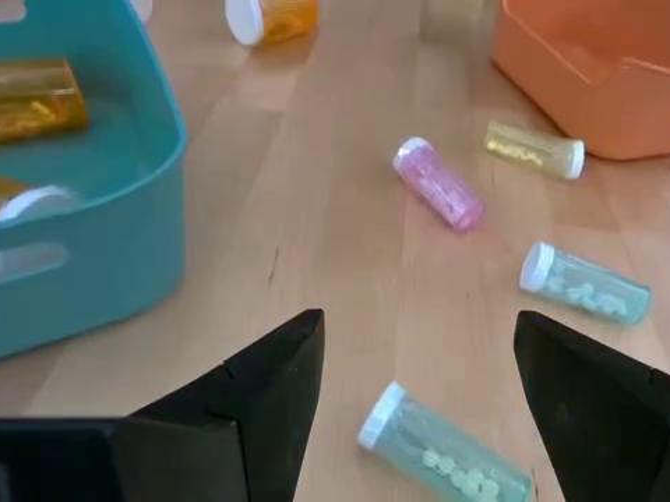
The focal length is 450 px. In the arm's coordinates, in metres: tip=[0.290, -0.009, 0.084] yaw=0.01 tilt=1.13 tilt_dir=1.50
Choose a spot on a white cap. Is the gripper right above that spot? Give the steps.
White cap: pixel (392, 396)
Spot straight below the gripper: (364, 477)
Gap right in the picture ≈ 0.007 m
Gap up in the picture ≈ 0.024 m
Picture right, in the arm's axes = (cos(yaw), sin(yaw)) = (cos(0.01), sin(0.01)) = (1.000, 0.010)
Picture up, in the arm's axes = (-sin(yaw), cos(yaw)) = (-0.010, 1.000)
Move = gap right × picture right + gap up × picture up = 0.007 × (1.000, 0.010) + 0.024 × (-0.010, 1.000) = (0.007, 0.024) m
New position = tip + move = (0.290, -0.009) + (0.007, 0.024) = (0.297, 0.015) m
Length of the move = √(0.007² + 0.024²) = 0.025 m
Lined up (within 0.02 m)? 0.025 ≥ 0.02, so no
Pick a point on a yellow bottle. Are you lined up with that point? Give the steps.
Yellow bottle: pixel (4, 102)
Spot straight below the gripper: (364, 477)
Gap right in the picture ≈ -0.211 m
Gap up in the picture ≈ 0.172 m
Picture right, in the arm's axes = (cos(yaw), sin(yaw)) = (cos(0.01), sin(0.01)) = (1.000, 0.010)
Picture up, in the arm's axes = (-sin(yaw), cos(yaw)) = (-0.010, 1.000)
Move = gap right × picture right + gap up × picture up = -0.211 × (1.000, 0.010) + 0.172 × (-0.010, 1.000) = (-0.213, 0.170) m
New position = tip + move = (0.290, -0.009) + (-0.213, 0.170) = (0.077, 0.161) m
Length of the move = √((-0.213)² + 0.170²) = 0.273 m
Lined up (within 0.02 m)? 0.273 ≥ 0.02, so no
